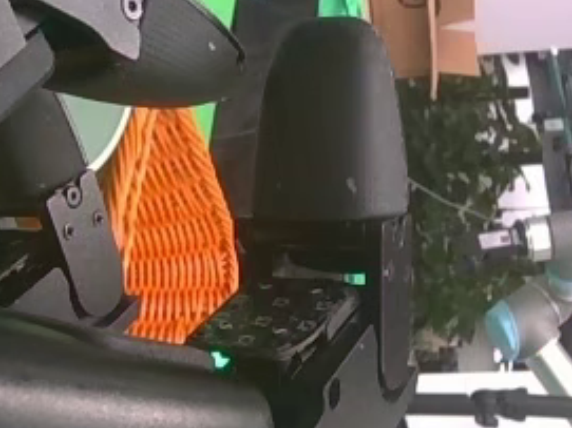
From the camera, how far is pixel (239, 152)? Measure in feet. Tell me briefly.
Approximately 4.0 feet.

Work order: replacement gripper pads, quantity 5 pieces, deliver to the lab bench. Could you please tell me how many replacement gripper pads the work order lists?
The work order lists 5 pieces.

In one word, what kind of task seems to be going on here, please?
Manipulation

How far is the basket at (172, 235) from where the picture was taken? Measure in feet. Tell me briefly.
1.7 feet or so.

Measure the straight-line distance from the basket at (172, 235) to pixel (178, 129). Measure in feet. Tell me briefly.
About 0.3 feet.

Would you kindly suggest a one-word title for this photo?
Robotics

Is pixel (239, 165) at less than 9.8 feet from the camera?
Yes.

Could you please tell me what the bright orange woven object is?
It appears to be a wicker-style basket.

